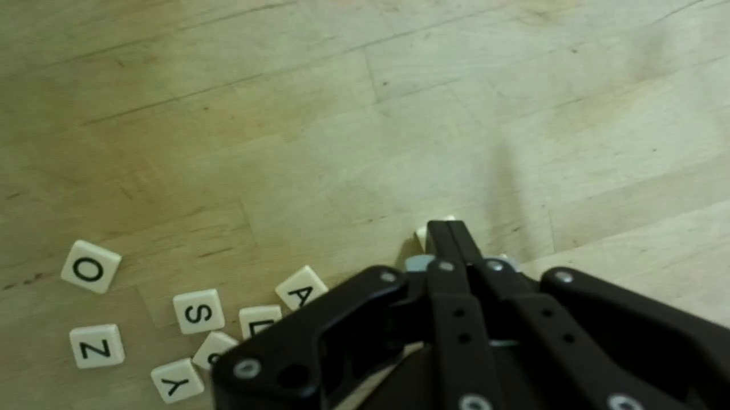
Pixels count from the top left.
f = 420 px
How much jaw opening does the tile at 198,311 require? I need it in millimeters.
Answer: 20 mm
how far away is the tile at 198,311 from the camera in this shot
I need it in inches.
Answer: 7.3 in
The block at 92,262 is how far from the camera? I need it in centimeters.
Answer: 17.5 cm
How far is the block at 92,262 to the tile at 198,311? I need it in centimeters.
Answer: 4.7 cm
